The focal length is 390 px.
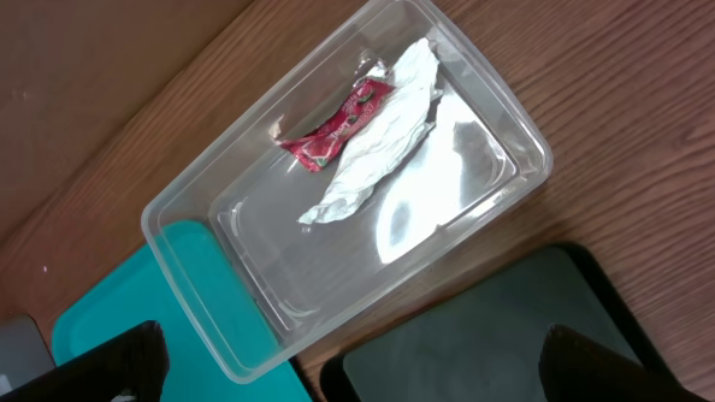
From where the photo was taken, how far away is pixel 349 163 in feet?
1.225

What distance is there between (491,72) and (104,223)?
0.505 m

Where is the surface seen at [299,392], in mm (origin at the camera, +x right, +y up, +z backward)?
(-63, -207, -419)

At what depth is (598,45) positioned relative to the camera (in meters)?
0.350

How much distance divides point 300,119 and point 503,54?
21.0 cm

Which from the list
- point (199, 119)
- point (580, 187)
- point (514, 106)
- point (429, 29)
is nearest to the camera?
point (514, 106)

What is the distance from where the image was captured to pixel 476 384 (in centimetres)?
37.3

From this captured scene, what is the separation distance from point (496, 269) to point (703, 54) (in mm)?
248

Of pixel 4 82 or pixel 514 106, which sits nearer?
pixel 514 106

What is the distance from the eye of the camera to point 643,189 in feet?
1.112

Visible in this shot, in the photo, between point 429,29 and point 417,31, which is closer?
point 429,29

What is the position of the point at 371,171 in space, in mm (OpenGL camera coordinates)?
(13, 28, -366)

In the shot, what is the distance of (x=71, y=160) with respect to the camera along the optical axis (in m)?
0.501

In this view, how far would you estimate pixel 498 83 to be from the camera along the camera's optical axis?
0.905 ft

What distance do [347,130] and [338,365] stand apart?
9.61 inches

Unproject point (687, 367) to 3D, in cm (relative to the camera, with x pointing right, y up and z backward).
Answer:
(27.7, -14.0, -32.8)

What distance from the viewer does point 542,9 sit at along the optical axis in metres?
0.363

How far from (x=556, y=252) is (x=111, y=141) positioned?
21.33 inches

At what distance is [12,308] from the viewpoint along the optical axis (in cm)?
55.8

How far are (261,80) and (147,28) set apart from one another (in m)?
0.125

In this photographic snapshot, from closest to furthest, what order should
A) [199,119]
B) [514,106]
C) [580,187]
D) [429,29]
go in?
[514,106] < [429,29] < [580,187] < [199,119]

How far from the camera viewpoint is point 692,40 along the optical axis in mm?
330

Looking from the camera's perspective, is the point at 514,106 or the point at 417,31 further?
the point at 417,31
